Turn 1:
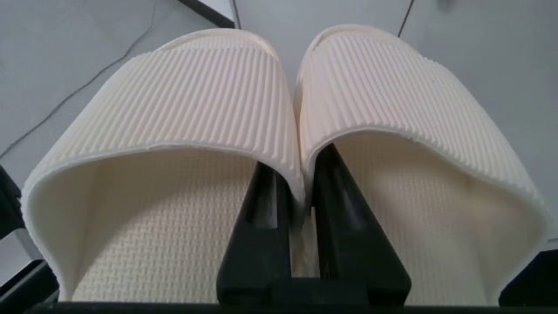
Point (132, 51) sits 1.08 m from the camera.
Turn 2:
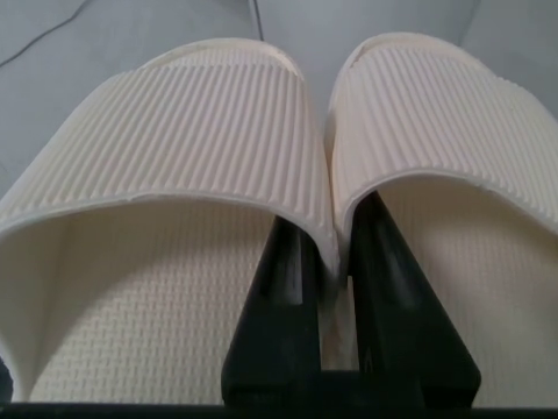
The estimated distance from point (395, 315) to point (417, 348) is 0.01 m.
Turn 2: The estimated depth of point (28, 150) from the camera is 0.83 m.
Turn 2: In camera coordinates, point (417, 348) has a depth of 0.07 m.
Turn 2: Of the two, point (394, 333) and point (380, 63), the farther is point (380, 63).
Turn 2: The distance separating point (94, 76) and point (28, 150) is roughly 0.22 m.
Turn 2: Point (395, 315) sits 0.08 m from the camera.
